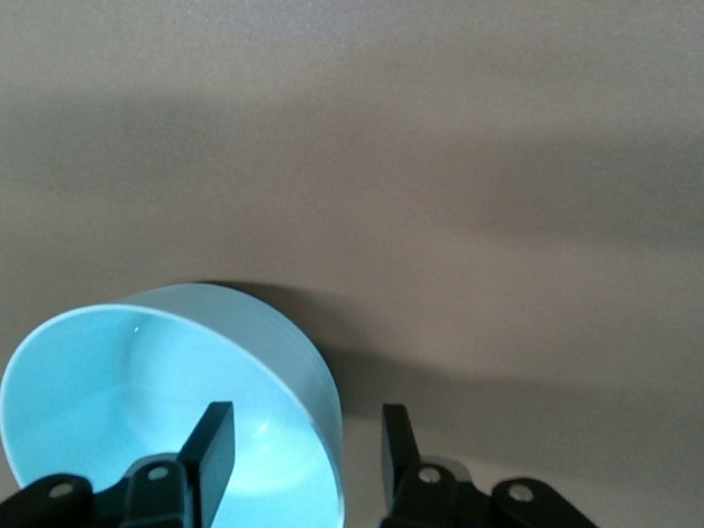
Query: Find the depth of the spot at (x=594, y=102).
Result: That's 0.137 meters.
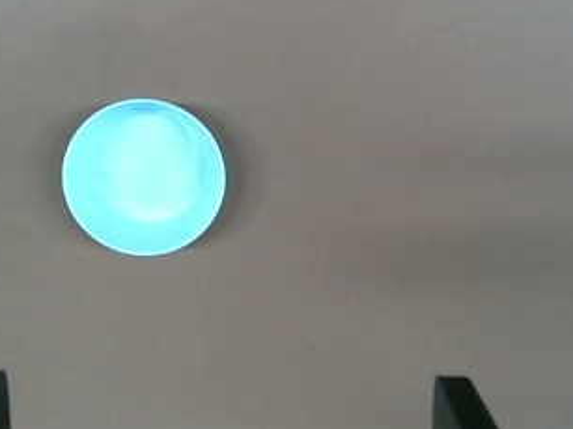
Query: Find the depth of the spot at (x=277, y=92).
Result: That's 0.562 meters.
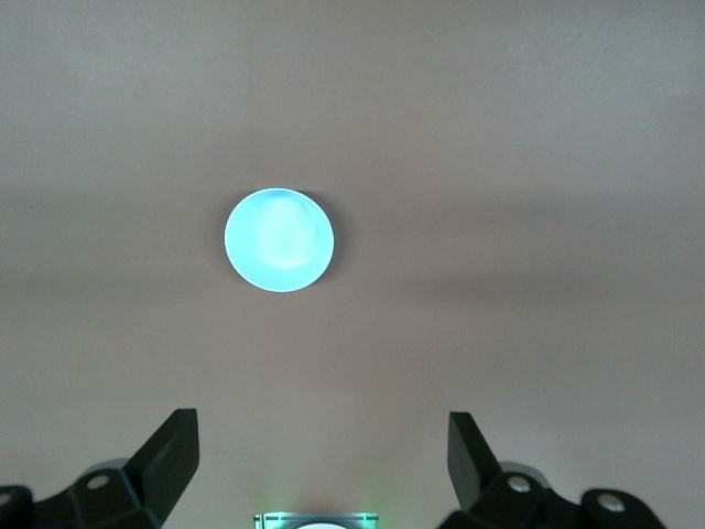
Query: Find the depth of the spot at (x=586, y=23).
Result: That's 0.445 meters.
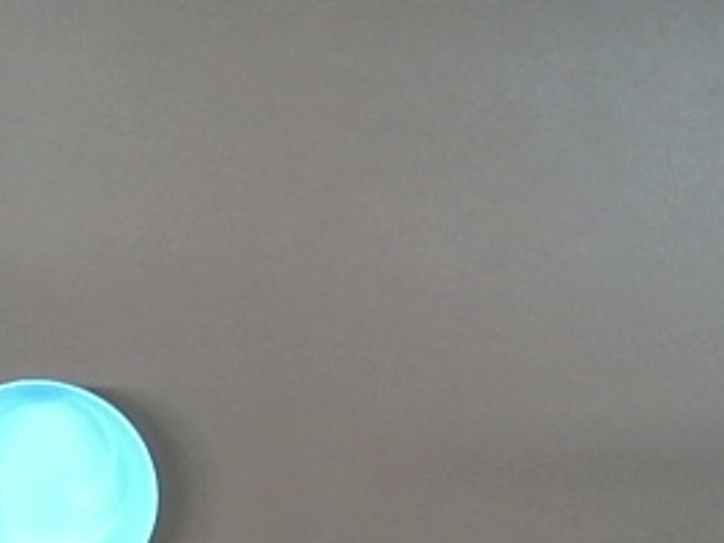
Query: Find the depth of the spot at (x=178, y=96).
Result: That's 0.553 meters.
